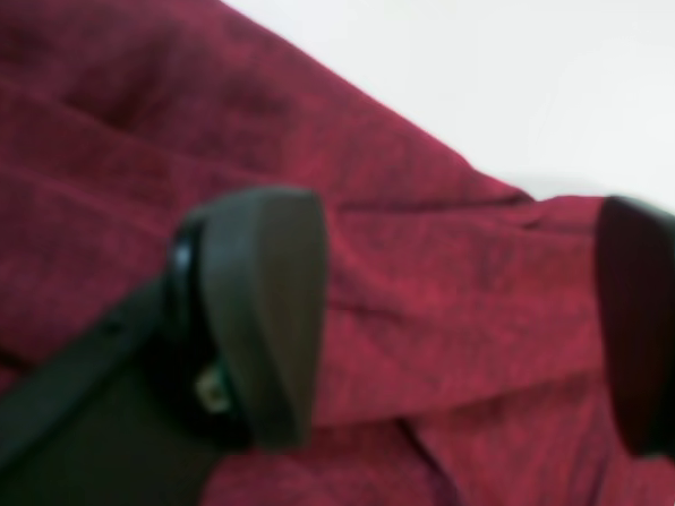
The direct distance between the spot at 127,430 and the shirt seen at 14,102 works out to 5.2 inches.
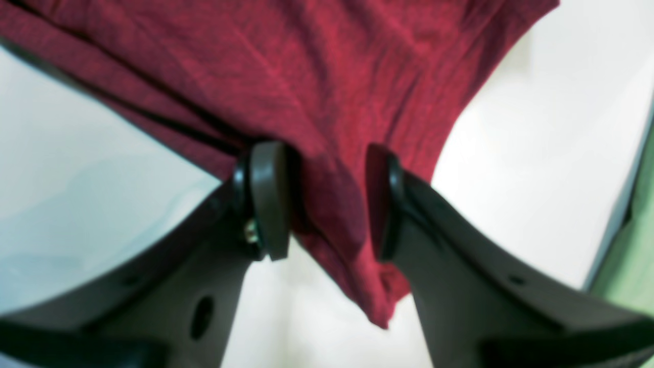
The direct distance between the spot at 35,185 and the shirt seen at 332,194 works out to 4.4 inches.
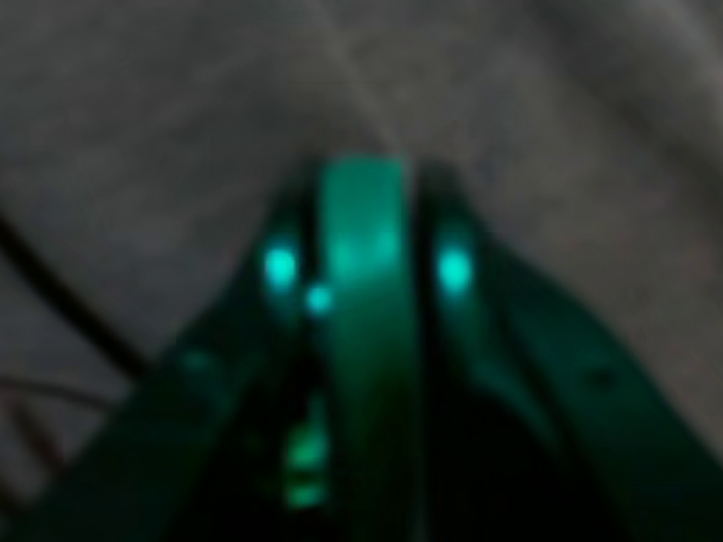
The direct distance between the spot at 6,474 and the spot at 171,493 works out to 2.2 inches.
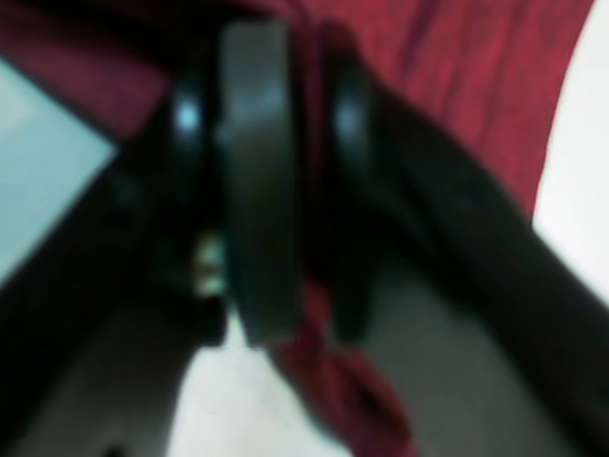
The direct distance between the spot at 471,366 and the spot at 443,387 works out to 0.4 inches.
